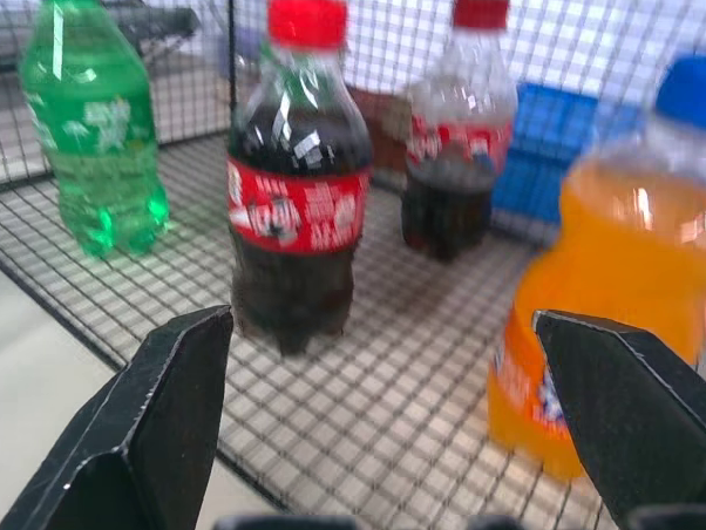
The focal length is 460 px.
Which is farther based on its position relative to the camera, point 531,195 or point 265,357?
point 531,195

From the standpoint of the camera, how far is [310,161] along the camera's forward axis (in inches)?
7.19

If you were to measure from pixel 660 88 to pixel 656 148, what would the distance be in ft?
0.055

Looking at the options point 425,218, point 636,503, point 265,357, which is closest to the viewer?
point 636,503

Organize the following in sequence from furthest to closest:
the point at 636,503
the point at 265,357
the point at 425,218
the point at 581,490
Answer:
the point at 425,218
the point at 265,357
the point at 581,490
the point at 636,503

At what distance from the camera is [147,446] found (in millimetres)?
58

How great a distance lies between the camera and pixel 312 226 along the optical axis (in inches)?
7.70

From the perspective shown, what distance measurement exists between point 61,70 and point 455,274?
250 millimetres

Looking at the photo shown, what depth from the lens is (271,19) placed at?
0.172 metres

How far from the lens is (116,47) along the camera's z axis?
0.242 m

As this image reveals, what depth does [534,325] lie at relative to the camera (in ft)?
0.350

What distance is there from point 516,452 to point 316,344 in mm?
108

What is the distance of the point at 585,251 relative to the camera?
0.151m

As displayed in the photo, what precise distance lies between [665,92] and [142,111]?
0.247 m

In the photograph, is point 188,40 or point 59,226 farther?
point 188,40

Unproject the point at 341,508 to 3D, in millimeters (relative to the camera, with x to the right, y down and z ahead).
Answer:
(-4, 92, 172)

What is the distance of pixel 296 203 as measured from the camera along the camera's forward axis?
0.188 m

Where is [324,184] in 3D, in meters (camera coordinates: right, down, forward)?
(-0.012, -0.032, 0.187)

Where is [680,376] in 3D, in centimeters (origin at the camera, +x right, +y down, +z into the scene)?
(4.8, 1.6, 6.6)

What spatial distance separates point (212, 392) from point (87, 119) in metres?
0.216

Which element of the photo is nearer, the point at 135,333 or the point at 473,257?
the point at 135,333

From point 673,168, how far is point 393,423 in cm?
14.5

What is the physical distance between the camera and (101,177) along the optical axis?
25.7 centimetres
